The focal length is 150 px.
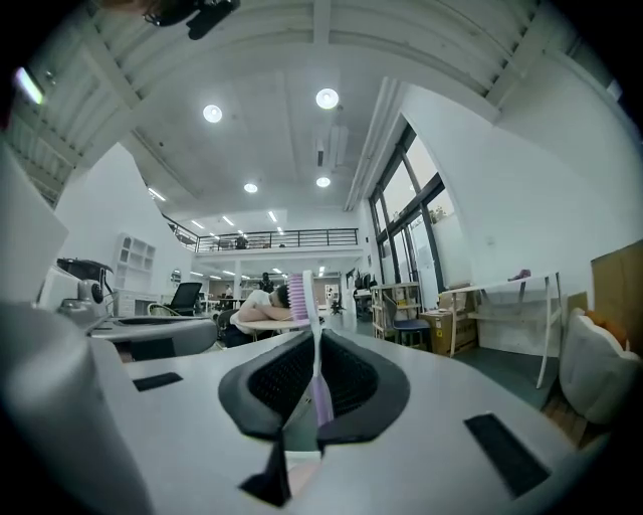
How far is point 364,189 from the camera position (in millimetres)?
5043

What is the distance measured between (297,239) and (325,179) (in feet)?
8.341

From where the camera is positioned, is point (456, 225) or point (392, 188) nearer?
point (456, 225)

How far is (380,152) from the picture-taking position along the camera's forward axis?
3526mm

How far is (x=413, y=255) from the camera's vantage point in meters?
3.195

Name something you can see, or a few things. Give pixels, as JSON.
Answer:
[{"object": "slim purple-and-white plastic toothbrush", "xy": [302, 297]}]

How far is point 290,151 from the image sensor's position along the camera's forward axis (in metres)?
4.453

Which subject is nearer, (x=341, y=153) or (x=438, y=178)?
(x=438, y=178)

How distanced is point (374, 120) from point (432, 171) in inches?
73.92

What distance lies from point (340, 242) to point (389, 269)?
2341mm

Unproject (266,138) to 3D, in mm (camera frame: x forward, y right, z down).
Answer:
(3893, -1664, -3650)

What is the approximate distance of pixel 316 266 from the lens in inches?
248.83

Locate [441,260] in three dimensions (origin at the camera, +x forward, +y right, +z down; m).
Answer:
(2.363, 2.235, 0.082)

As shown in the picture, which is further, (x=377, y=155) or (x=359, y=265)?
(x=359, y=265)

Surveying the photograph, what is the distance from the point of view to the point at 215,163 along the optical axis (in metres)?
4.367

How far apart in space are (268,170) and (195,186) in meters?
3.430

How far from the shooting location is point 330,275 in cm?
655.5

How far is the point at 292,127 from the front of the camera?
11.865ft
